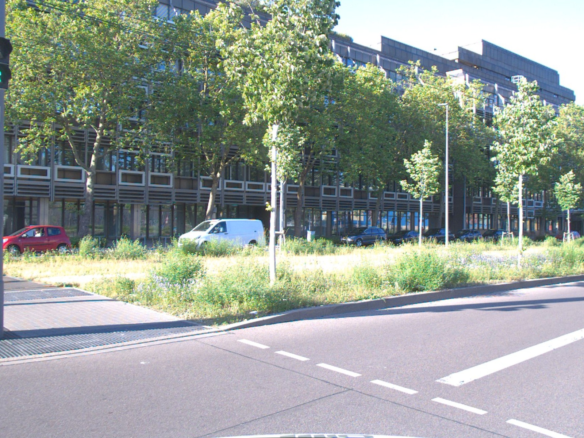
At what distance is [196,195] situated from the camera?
5099 centimetres

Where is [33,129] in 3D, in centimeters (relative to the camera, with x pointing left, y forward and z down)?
(1641, 3742, -541)

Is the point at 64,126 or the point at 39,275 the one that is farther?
the point at 64,126

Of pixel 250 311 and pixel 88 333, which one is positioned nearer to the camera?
pixel 88 333

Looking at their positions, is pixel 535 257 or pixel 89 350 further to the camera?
pixel 535 257

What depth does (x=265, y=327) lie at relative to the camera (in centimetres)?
800

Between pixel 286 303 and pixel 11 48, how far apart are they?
16.3 ft

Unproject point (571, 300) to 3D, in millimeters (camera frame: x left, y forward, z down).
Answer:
(-5833, 12266, 1617)

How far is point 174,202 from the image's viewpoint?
52.6 m

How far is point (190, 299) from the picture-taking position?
9760 millimetres

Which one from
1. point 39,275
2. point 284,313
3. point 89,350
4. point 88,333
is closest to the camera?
point 89,350

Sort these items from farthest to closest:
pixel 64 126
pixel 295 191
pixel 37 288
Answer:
pixel 295 191, pixel 64 126, pixel 37 288

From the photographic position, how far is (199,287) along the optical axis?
382 inches

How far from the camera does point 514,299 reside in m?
11.9

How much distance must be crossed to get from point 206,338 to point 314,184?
56661 millimetres

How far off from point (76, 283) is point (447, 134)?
58.4m

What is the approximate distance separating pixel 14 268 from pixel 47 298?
20.5 ft

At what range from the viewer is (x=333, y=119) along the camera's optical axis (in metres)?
50.8

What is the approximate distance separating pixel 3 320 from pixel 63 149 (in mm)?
40473

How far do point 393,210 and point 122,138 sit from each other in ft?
113

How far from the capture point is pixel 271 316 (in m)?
8.42

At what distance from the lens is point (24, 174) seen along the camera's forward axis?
138 ft

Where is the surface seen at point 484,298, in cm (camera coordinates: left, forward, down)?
(-392, 1200, 154)
